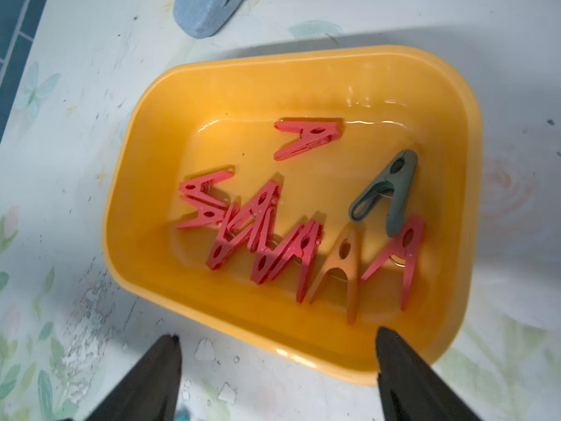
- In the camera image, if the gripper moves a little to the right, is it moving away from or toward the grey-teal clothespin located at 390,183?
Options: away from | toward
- toward
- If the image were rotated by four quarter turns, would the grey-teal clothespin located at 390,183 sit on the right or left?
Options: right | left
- right
